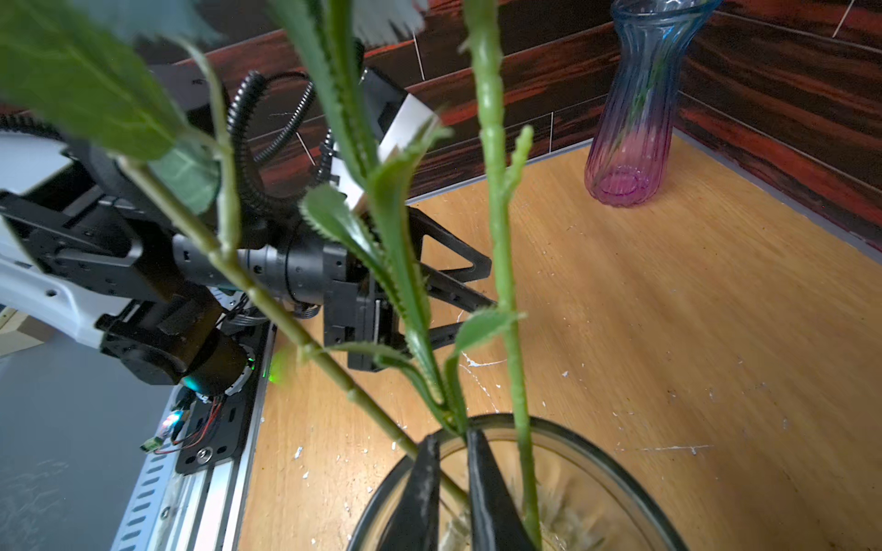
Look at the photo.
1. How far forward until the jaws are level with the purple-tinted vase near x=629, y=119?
About 368 millimeters
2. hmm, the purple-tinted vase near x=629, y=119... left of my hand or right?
Right
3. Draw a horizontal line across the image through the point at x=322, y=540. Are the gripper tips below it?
No
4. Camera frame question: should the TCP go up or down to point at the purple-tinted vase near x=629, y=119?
Up
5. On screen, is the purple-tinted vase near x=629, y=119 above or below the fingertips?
Above
